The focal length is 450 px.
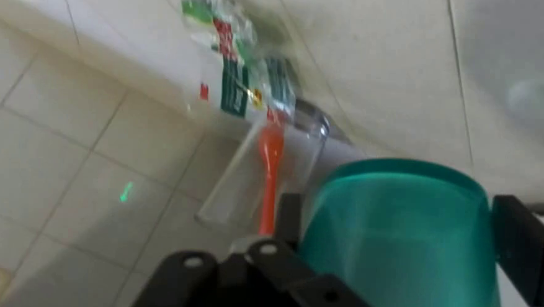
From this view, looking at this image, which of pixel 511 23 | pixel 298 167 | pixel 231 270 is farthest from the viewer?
pixel 298 167

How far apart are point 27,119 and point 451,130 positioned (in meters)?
0.487

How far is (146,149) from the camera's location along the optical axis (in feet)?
1.989

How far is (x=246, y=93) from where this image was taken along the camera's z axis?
15.32 inches

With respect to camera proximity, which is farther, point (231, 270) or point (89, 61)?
point (89, 61)

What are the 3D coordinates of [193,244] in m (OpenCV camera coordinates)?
(-0.102, 0.120, 0.607)

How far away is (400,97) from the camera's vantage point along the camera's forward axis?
332 mm

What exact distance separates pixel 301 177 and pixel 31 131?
1.104 feet

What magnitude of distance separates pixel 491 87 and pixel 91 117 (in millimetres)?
482

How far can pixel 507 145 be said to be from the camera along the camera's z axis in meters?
0.324

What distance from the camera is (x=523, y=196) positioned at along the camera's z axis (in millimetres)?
388

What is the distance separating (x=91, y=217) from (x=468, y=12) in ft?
1.636

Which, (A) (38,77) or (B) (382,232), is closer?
(B) (382,232)

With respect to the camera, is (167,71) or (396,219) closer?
(396,219)

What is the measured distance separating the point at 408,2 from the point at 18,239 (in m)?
0.516

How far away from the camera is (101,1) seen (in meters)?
0.410

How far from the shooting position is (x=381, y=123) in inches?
15.01

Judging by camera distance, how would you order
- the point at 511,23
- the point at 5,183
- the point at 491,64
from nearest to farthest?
the point at 511,23, the point at 491,64, the point at 5,183

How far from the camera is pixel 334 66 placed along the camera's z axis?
0.333 m

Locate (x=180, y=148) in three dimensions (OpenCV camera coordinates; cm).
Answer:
(-12.1, -0.7, 61.8)

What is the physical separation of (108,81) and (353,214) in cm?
52.2

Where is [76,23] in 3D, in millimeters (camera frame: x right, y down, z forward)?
(-196, -131, 483)

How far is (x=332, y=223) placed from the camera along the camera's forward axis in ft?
0.501
